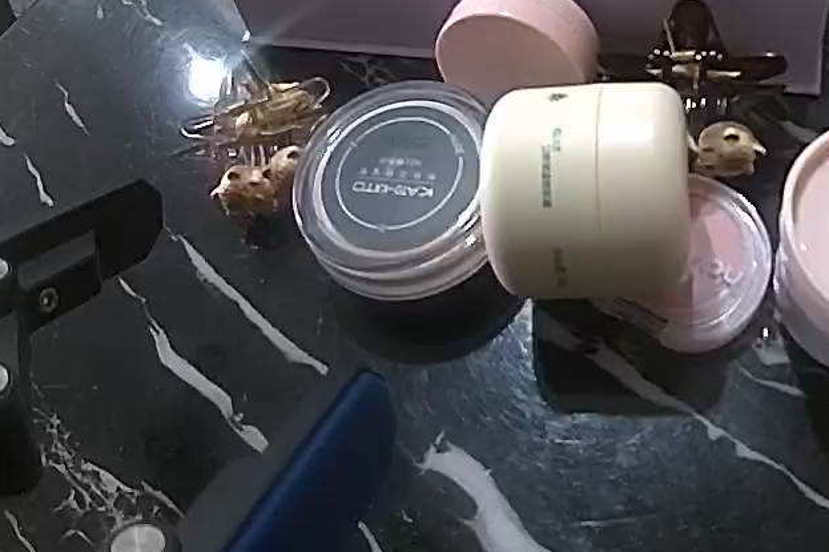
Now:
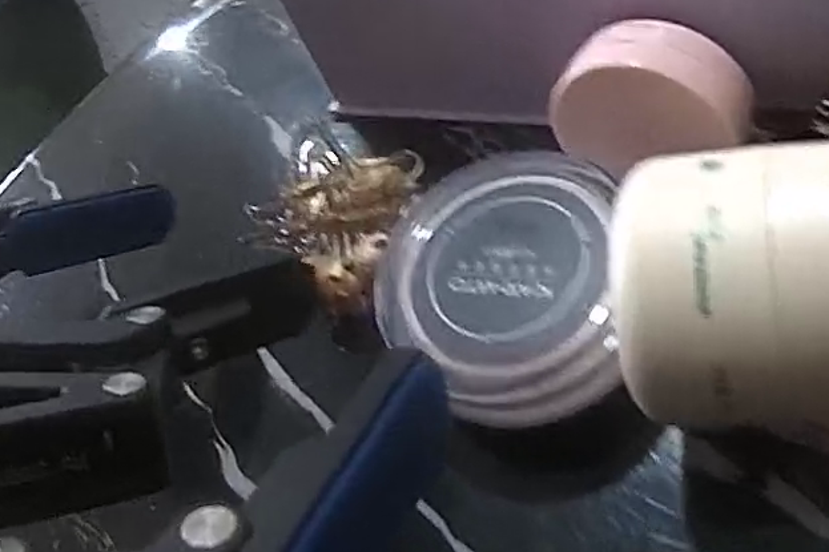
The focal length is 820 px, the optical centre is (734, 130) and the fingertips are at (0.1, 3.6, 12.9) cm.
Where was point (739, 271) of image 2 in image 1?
[574, 181]
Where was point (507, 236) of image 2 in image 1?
[399, 148]
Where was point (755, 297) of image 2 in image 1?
[584, 202]
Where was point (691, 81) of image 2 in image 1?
[549, 29]
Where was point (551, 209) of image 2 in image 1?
[434, 128]
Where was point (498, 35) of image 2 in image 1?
out of view
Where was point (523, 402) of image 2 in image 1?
[409, 279]
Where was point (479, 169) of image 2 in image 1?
[376, 94]
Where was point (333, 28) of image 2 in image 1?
out of view
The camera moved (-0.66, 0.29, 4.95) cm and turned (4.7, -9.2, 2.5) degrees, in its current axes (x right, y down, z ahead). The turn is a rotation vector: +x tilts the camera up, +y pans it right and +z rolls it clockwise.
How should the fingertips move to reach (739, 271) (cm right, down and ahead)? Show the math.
Same point in image 1: (574, 181)
Lens distortion: too large to triangulate
Estimated depth ≈ 13.1 cm
Right of the camera = (x − centre x) × depth / focal length = (739 − 734) × 13.1 / 820 = 0.1 cm
Down from the camera = (y − centre y) × depth / focal length = (271 − 130) × 13.1 / 820 = 2.3 cm
Offset = (right, down, depth) − fingertips = (0.1, 2.3, 13.1) − (0.1, 3.6, 12.9) = (0.0, -1.3, 0.2) cm
Would closing now pinch that exact spot? maybe
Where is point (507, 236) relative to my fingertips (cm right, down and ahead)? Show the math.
Same point in image 1: (399, 148)
Lens distortion: too large to triangulate
Estimated depth ≈ 18.1 cm
Right of the camera ≈ -5.2 cm
Down from the camera ≈ 2.4 cm
Offset = (right, down, depth) − fingertips = (-5.2, 2.4, 18.1) − (0.1, 3.6, 12.9) = (-5.3, -1.2, 5.2) cm
Would closing now pinch that exact spot? no
